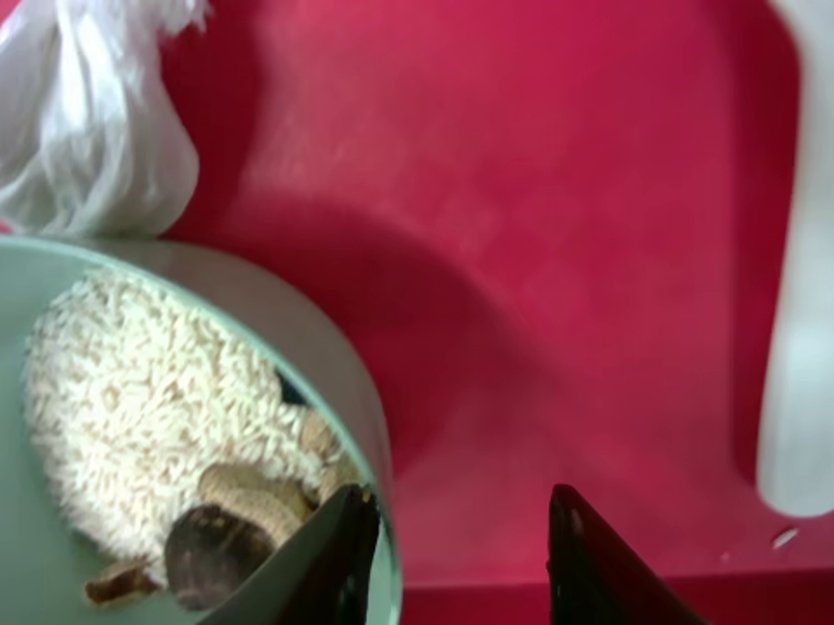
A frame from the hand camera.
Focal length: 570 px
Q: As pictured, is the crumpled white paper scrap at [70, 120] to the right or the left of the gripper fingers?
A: left
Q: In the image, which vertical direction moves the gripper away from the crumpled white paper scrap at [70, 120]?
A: down
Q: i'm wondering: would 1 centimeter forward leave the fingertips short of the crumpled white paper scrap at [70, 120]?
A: yes
